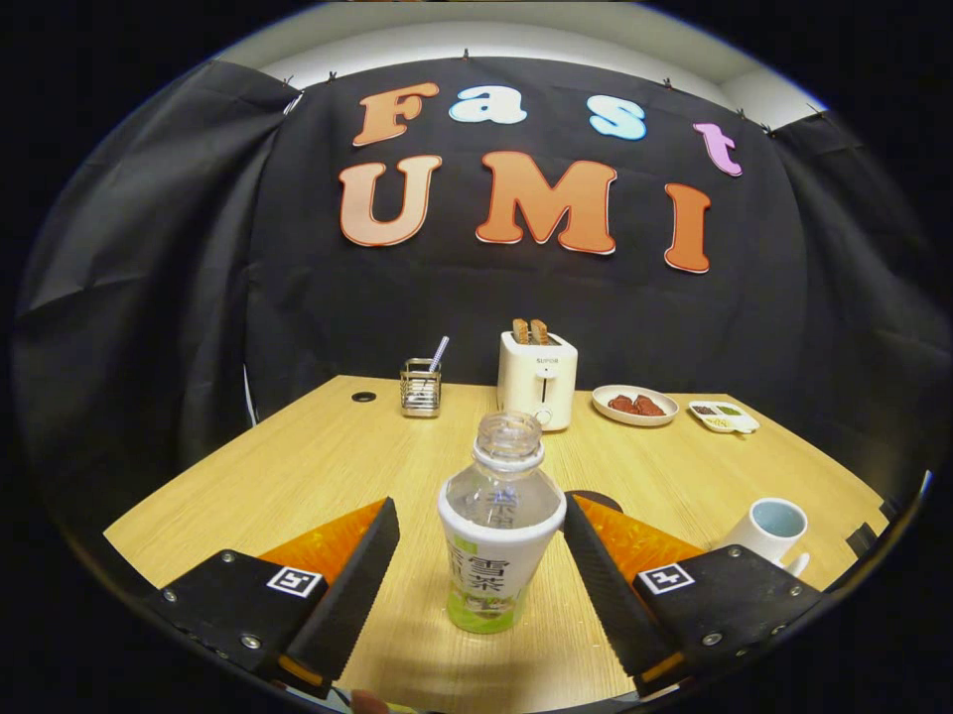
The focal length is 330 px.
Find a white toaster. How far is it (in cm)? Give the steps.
Pixel: (539, 381)
Opposite edges: (498, 372), (574, 380)
Span in pixels = sqrt((574 - 498)**2 + (380 - 372)**2) = 76 px
Real span ~ 12.9 cm
Depth = focal length * real span / span in pixels = 330 * 12.9 / 76 = 56.0 cm
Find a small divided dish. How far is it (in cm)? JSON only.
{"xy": [725, 416], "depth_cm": 58.1}
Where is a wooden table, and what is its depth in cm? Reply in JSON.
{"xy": [315, 465], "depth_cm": 40.4}
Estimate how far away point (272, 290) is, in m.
0.795
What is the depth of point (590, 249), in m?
0.738
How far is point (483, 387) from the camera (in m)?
0.744
